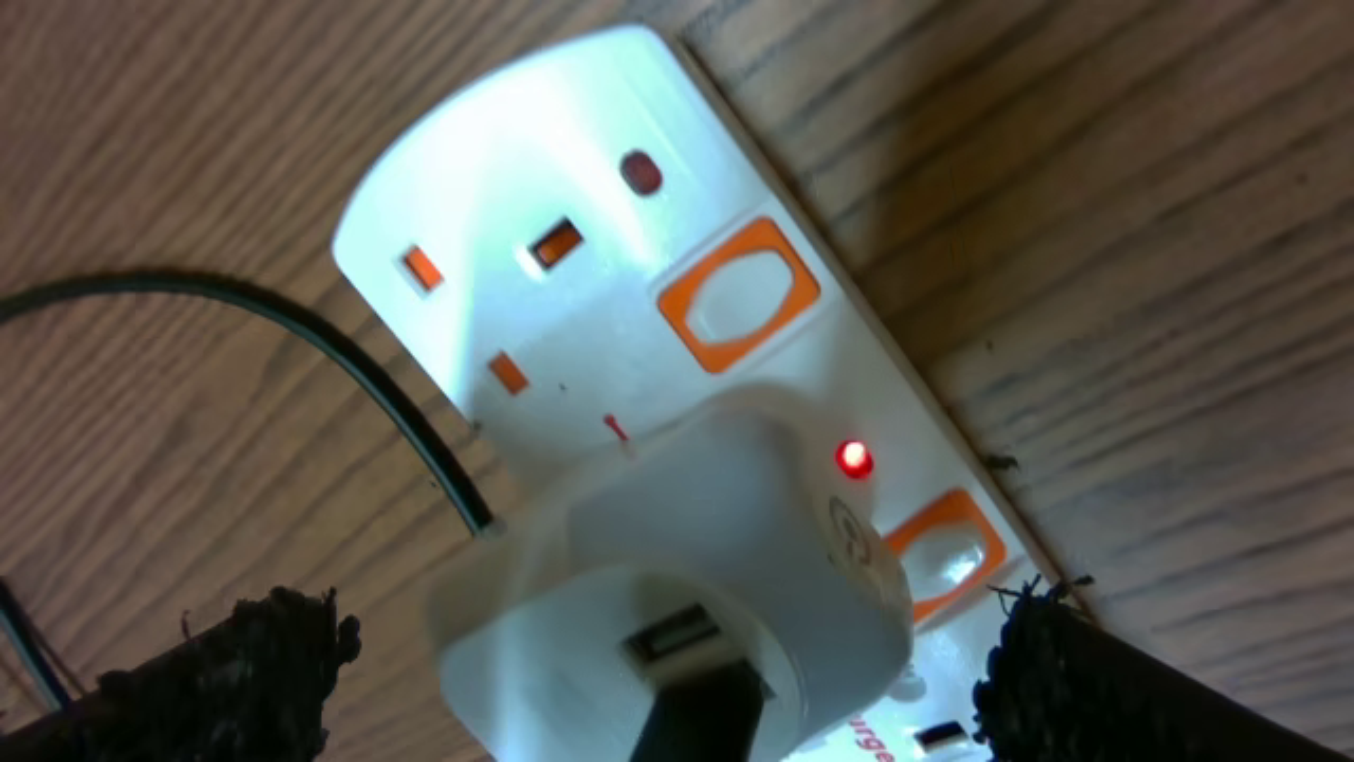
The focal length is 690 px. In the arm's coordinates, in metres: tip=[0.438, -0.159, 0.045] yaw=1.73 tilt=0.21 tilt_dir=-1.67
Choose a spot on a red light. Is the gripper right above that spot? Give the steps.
Red light: at (853, 454)
Spot straight below the gripper: (669, 630)
Offset right in the image: about 0.024 m
Offset up in the image: about 0.016 m
Image right, in the arm's axes = (cos(yaw), sin(yaw)) = (cos(1.73), sin(1.73)) = (-0.159, 0.987)
Image up, in the arm's axes = (-sin(yaw), cos(yaw)) = (-0.987, -0.159)
Move = offset right * image right + offset up * image up = 0.024 * (-0.159, 0.987) + 0.016 * (-0.987, -0.159) = (-0.020, 0.021) m
Goal = tip + move = (0.438, -0.159) + (-0.020, 0.021) = (0.418, -0.138) m
Distance to move = sqrt((-0.020)^2 + 0.021^2) = 0.029 m
Lined up (within 0.02 m)? 0.029 >= 0.02, so no
